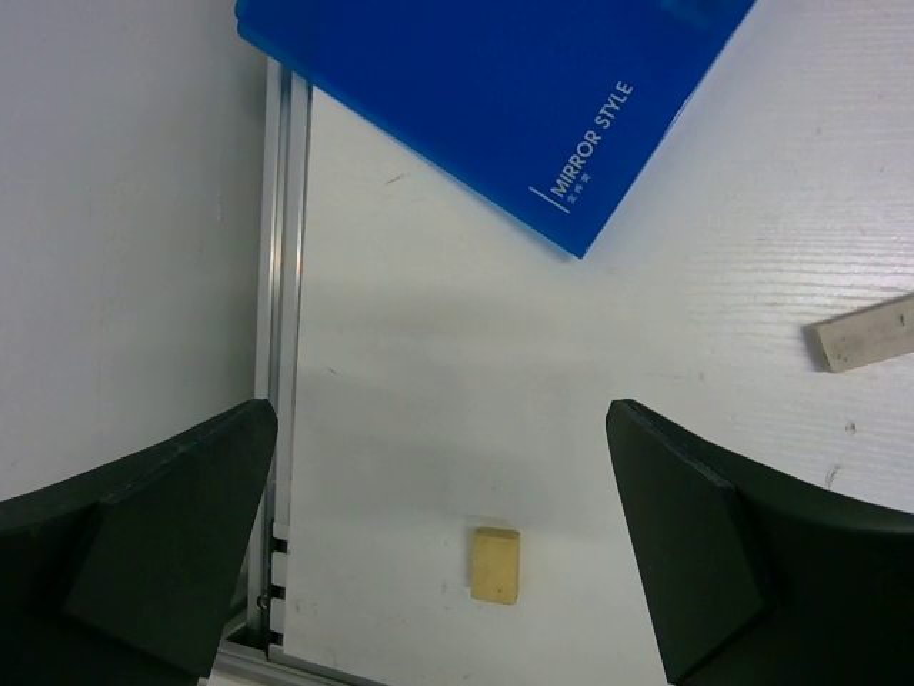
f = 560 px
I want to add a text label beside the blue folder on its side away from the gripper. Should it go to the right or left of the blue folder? right
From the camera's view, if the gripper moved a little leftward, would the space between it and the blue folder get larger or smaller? larger
